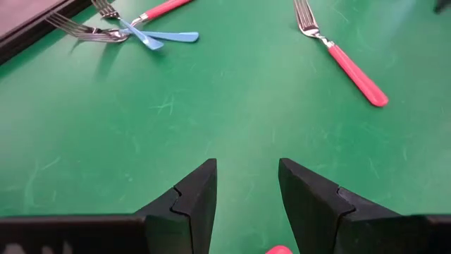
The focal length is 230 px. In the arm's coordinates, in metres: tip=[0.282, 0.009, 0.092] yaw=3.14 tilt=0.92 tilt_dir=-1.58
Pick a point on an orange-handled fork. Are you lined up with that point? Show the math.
Orange-handled fork: pixel (157, 13)
Spot straight below the gripper: (239, 216)
Error right in the image ≈ -0.114 m
Error up in the image ≈ 0.288 m
Image right, in the arm's axes = (cos(yaw), sin(yaw)) = (cos(3.14), sin(3.14)) = (-1.000, 0.002)
Image up, in the arm's axes = (-sin(yaw), cos(yaw)) = (-0.002, -1.000)
Move = error right × image right + error up × image up = -0.114 × (-1.000, 0.002) + 0.288 × (-0.002, -1.000) = (0.113, -0.288) m
New position = tip + move = (0.282, 0.009) + (0.113, -0.288) = (0.395, -0.279) m
Distance to move = √(0.113² + (-0.288)²) = 0.309 m
Lined up (within 0.02 m)? 0.309 ≥ 0.02, so no
